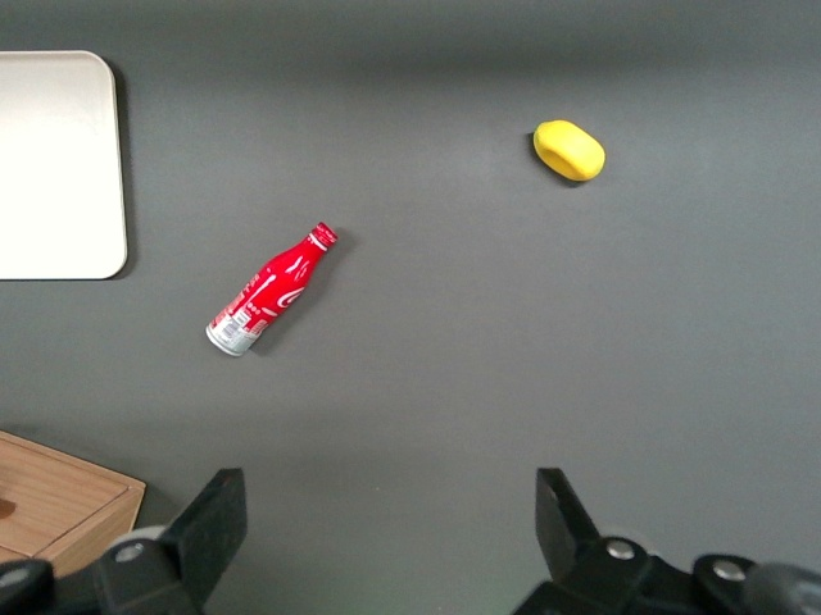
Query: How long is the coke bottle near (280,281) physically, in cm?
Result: It comes to about 19.1 centimetres.
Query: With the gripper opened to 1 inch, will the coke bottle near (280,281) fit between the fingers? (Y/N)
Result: N
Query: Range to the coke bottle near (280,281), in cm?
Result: I'd say 56.0 centimetres.
